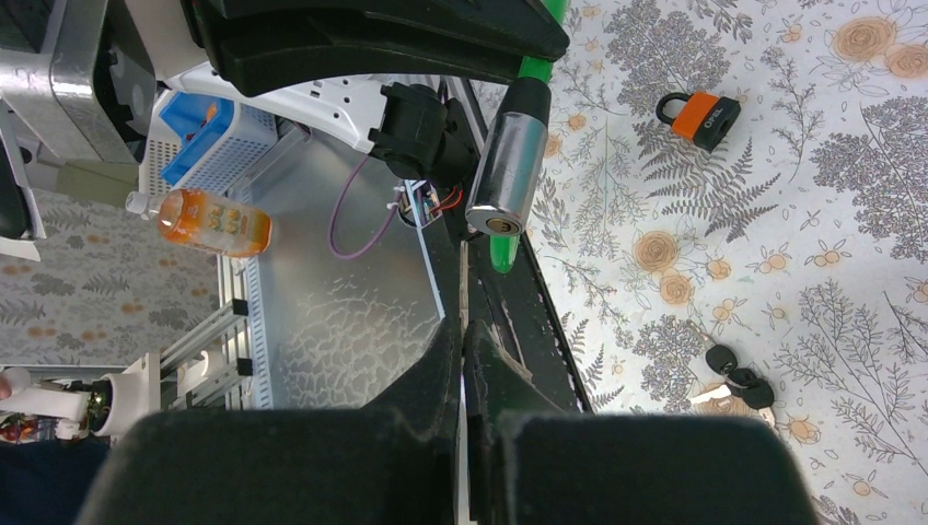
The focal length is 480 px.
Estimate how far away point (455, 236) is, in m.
0.58
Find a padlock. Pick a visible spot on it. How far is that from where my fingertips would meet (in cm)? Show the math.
Where the fingertips would meet: at (465, 326), depth ≈ 14.9 cm
Padlock: at (704, 120), depth ≈ 42.4 cm
Forward = object depth − fingertip depth = 42.4 − 14.9 = 27.5 cm
Right of the fingertips ≈ 21.4 cm
Down from the fingertips ≈ -15.1 cm
Distance = √(forward² + right² + down²) = √(27.5² + 21.4² + (-15.1)²) = 38.0 cm
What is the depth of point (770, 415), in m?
0.37
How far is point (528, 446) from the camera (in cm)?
3.2
